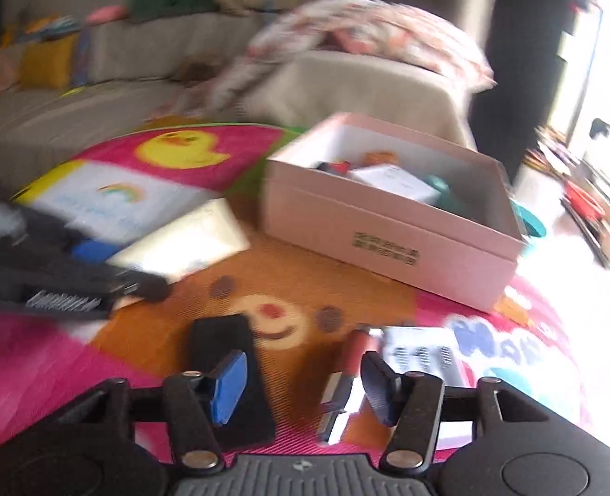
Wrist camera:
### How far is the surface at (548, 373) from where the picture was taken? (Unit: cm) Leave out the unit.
20.3

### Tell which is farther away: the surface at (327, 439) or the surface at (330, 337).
surface at (330, 337)

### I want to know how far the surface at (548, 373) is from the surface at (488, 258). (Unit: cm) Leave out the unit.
10.5

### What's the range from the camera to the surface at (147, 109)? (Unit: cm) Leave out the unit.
79.0

